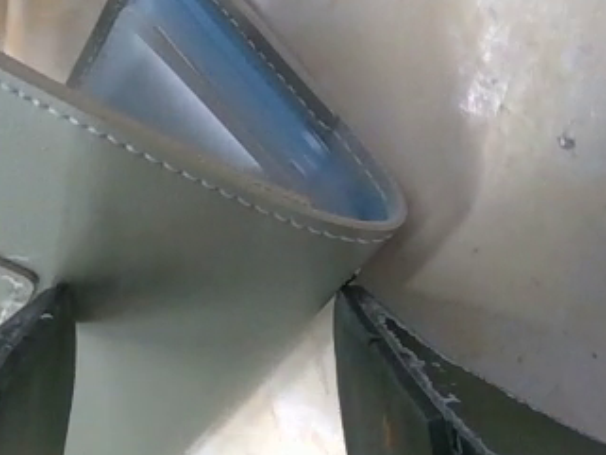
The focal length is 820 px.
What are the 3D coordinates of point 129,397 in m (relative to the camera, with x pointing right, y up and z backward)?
(-0.033, -0.032, -0.154)

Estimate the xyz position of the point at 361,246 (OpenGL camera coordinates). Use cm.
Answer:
(0.9, -0.3, -13.6)

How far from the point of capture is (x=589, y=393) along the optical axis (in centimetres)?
12.7

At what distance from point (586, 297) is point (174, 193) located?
0.209ft

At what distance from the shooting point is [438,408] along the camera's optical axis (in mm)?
92

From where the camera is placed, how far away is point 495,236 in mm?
132

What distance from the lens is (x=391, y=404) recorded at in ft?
0.342

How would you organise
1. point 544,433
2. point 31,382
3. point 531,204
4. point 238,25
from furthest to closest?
point 238,25 → point 531,204 → point 31,382 → point 544,433

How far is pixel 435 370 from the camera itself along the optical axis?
0.342 feet

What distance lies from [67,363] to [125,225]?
24 mm

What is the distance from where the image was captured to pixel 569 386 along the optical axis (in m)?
0.129

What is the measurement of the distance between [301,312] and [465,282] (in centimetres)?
2.8

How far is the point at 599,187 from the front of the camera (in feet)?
0.394

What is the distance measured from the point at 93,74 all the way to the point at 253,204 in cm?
7.3

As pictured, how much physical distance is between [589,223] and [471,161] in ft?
0.068

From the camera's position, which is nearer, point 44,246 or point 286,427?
point 44,246

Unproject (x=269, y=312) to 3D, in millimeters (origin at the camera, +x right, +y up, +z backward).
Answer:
(-6, -14, -140)

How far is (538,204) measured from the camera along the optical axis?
0.415 feet

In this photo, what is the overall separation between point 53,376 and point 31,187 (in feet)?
0.100

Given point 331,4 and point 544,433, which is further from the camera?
point 331,4

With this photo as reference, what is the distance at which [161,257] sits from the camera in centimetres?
13.5

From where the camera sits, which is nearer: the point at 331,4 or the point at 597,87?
the point at 597,87

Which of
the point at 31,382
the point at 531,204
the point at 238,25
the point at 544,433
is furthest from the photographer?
the point at 238,25
